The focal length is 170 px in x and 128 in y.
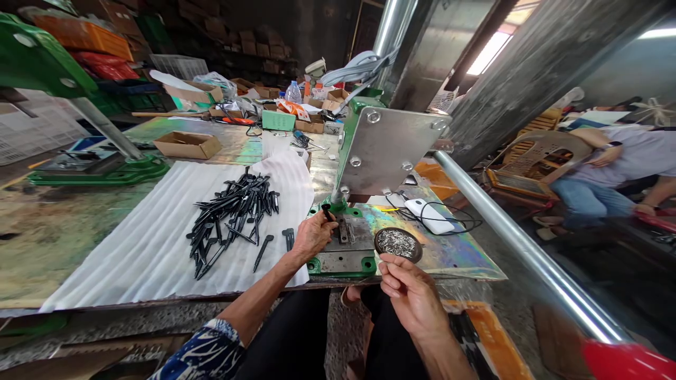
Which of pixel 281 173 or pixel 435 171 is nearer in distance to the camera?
pixel 281 173

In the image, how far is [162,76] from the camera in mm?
844

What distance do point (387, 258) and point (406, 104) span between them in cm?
28.5

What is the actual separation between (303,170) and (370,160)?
378 millimetres

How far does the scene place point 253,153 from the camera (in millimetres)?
663

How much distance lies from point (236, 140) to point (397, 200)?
0.78 meters

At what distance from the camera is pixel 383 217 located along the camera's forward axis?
49.9 centimetres

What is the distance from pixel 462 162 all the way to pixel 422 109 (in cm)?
172.9

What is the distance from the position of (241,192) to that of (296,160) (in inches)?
8.02

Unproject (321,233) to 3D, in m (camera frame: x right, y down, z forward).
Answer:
(-0.021, 0.099, 0.287)

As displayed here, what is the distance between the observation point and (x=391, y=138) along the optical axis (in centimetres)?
14.7

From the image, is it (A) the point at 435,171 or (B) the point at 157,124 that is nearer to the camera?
(B) the point at 157,124

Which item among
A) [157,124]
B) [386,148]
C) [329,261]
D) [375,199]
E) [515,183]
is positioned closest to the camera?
[386,148]

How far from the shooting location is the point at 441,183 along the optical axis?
1.47m

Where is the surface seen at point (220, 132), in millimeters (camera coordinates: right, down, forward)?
(-547, -370, 804)

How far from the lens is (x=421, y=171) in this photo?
1459 mm

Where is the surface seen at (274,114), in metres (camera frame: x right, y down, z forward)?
(-0.289, -0.499, 0.817)

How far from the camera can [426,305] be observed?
0.20 m

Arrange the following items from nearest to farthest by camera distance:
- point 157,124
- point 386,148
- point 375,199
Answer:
point 386,148, point 375,199, point 157,124

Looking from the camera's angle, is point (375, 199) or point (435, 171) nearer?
point (375, 199)

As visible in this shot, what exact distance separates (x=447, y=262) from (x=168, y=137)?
1012 millimetres

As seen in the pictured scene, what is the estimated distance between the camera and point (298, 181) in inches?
20.70

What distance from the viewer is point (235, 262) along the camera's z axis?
33.8 centimetres
